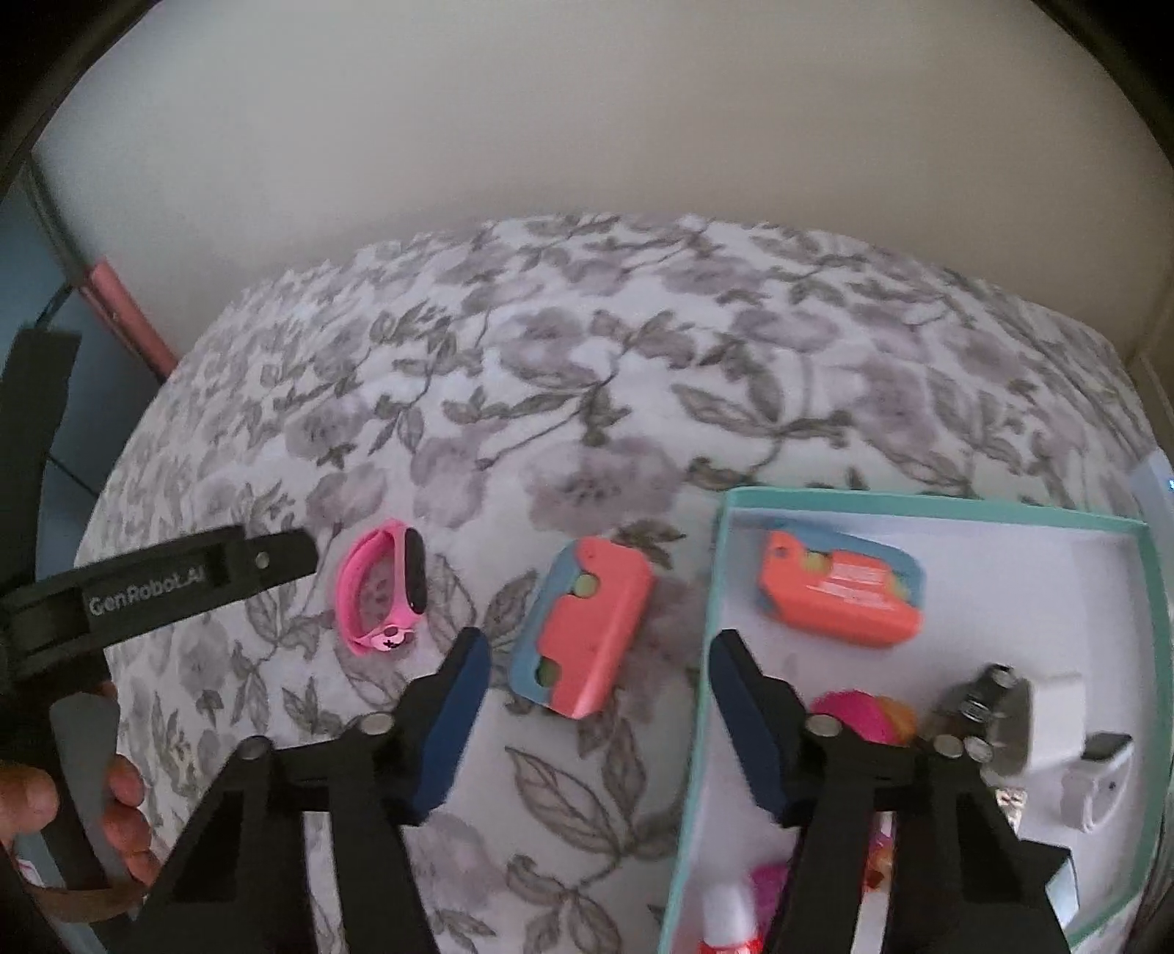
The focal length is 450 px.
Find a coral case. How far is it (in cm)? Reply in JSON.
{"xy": [588, 628], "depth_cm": 16.8}
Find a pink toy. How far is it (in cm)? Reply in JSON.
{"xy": [863, 715], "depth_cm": 11.5}
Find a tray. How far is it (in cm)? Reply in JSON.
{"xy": [916, 504], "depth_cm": 15.6}
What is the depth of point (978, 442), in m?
0.189
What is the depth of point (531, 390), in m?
0.258
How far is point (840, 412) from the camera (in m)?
0.212
